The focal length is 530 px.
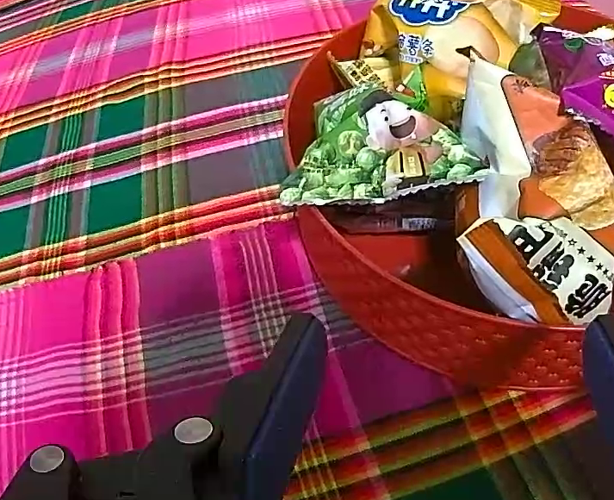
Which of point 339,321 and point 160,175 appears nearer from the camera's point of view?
point 339,321

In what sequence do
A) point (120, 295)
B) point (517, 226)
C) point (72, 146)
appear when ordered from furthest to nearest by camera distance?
point (72, 146) → point (120, 295) → point (517, 226)

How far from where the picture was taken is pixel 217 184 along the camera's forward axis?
271mm

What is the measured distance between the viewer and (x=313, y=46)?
1.132 ft

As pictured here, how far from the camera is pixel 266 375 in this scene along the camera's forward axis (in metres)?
0.096

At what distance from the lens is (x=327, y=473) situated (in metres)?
0.176

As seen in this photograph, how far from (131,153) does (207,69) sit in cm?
8.6

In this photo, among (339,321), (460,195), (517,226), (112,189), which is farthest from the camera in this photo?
(112,189)

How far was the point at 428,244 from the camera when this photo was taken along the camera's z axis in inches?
8.75

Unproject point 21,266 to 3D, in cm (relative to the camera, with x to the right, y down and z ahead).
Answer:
(-15.4, 1.3, 25.3)

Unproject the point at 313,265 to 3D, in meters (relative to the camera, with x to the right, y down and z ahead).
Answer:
(0.003, 0.006, 0.211)

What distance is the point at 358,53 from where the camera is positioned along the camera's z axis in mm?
253

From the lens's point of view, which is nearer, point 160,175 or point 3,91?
point 160,175

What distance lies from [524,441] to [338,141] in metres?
0.126

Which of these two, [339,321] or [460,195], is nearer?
[460,195]

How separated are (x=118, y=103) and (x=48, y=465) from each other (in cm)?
29.8

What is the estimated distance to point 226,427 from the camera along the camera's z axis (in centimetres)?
8.4

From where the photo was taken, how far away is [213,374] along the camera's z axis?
0.206 meters

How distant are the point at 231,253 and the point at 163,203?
0.177 ft

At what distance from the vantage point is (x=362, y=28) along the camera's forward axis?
9.86 inches

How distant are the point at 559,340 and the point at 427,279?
2.93 inches

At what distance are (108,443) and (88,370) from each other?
0.115ft

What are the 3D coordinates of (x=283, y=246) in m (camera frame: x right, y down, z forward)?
(-0.011, -0.002, 0.241)
